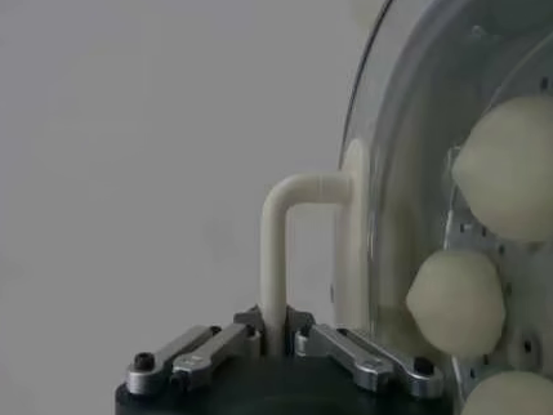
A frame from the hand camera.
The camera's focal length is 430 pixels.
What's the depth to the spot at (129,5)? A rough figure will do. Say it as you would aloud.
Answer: Five hundred fifty-two millimetres
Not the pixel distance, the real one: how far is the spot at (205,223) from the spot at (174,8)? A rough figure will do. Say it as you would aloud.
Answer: Two hundred eighty-seven millimetres
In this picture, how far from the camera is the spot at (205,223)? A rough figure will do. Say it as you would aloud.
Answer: Five hundred twenty-seven millimetres
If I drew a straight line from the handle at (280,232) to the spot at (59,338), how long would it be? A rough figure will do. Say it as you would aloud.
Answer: Three hundred ninety-six millimetres
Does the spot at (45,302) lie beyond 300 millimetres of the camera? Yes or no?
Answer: Yes
